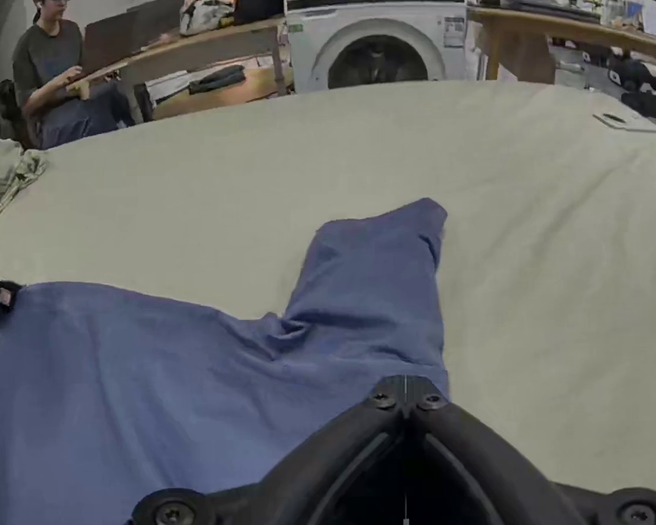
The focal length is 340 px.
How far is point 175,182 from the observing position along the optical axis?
0.461m

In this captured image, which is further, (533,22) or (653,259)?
(533,22)

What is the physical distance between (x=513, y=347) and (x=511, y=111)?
491 millimetres

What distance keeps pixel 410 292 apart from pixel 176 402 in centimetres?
17.8

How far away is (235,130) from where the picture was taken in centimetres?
58.7

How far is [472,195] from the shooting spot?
327 mm

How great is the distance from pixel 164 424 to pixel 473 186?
36.5 cm

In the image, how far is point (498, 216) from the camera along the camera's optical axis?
0.972 ft

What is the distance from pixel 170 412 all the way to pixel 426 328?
0.181 metres

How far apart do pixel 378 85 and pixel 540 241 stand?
22.96 inches

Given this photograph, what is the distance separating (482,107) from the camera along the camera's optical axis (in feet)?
1.700

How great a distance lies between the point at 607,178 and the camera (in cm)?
31.5

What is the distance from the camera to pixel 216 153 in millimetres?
513

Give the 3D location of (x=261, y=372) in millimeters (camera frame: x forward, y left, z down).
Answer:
(208, 45, 70)

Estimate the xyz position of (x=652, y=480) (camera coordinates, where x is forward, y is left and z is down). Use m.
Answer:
(0.107, -0.182, 0.144)

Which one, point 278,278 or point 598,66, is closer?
point 278,278

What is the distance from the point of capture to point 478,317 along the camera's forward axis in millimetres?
224

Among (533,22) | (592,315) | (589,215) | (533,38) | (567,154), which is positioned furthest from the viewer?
(533,38)

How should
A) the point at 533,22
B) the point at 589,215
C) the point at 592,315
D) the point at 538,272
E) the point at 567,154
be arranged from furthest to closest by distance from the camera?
1. the point at 533,22
2. the point at 567,154
3. the point at 589,215
4. the point at 538,272
5. the point at 592,315

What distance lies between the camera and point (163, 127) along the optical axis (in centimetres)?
71.8

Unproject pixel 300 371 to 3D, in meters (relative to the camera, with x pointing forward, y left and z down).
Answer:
(0.203, 0.019, 0.067)

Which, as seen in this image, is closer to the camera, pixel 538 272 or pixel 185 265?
pixel 538 272

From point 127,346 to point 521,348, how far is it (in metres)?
0.296
